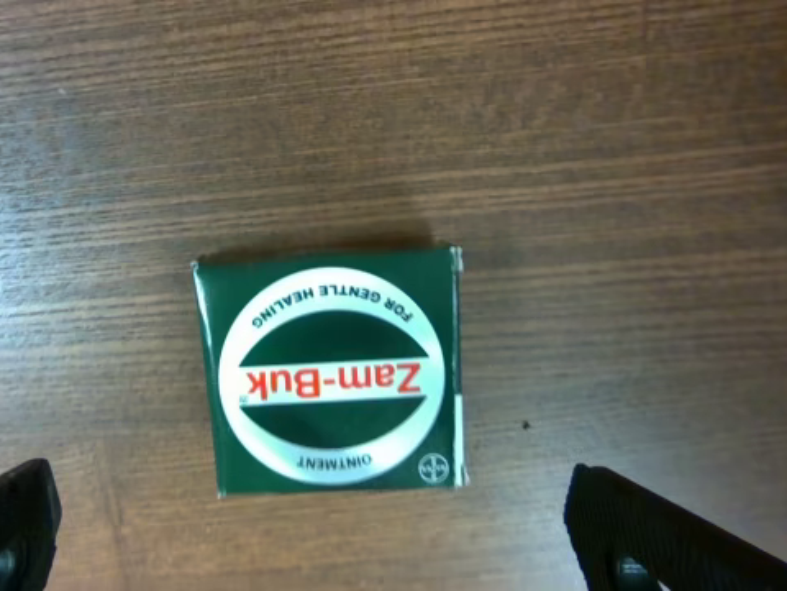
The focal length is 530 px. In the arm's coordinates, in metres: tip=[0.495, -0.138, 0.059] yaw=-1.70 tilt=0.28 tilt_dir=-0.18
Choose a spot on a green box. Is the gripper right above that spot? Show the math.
Green box: pixel (328, 327)
Spot straight below the gripper: (324, 412)
Gap right in the image ≈ 0.000 m
Gap up in the image ≈ 0.022 m
Image right, in the arm's axes = (cos(yaw), sin(yaw)) = (cos(-1.70), sin(-1.70)) = (-0.129, -0.992)
Image up, in the arm's axes = (-sin(yaw), cos(yaw)) = (0.992, -0.129)
Move = gap right × image right + gap up × image up = 0.000 × (-0.129, -0.992) + 0.022 × (0.992, -0.129) = (0.022, -0.003) m
New position = tip + move = (0.495, -0.138) + (0.022, -0.003) = (0.517, -0.141) m
Length of the move = √(0.022² + (-0.003)²) = 0.022 m
Lined up (within 0.02 m)? 0.022 ≥ 0.02, so no
